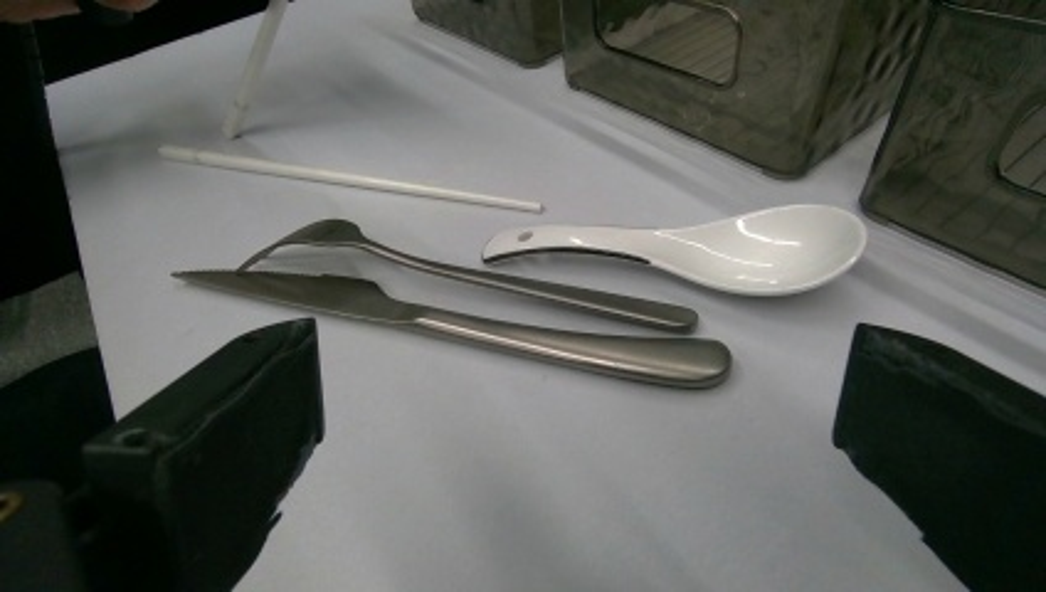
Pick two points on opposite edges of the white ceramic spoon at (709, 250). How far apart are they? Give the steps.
True span ≈ 12.9 cm
Opposite edges: (484, 250), (862, 250)
Span in pixels = 862 - 484 = 378 px
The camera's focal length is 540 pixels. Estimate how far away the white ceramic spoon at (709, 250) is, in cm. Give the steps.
Depth = focal length * true span / span in pixels = 540 * 12.9 / 378 = 18.4 cm
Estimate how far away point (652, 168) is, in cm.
24.4
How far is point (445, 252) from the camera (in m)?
0.227
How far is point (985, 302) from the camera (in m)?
0.171
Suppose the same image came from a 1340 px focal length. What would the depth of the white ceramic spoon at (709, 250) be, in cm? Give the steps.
Depth = focal length * true span / span in pixels = 1340 * 12.9 / 378 = 45.7 cm
